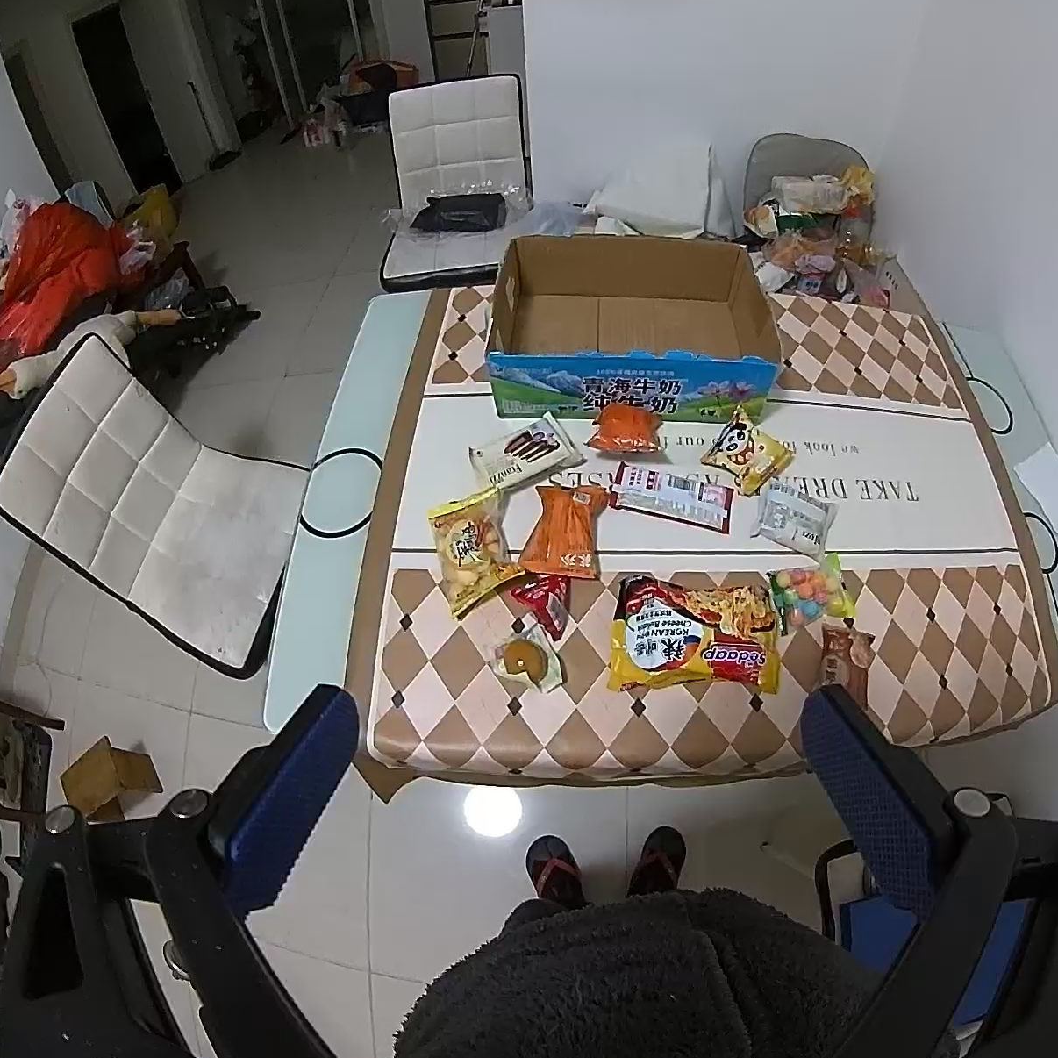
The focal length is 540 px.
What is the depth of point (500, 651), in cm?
49.9
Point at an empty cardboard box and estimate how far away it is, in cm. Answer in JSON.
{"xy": [636, 312], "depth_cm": 71.8}
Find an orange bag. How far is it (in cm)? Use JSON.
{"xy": [561, 532], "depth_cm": 54.4}
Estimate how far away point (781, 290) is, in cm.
114.2
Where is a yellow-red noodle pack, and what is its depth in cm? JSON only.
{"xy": [693, 637], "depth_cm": 47.7}
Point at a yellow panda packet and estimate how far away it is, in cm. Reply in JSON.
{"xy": [746, 450], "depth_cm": 58.5}
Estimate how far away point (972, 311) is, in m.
0.829
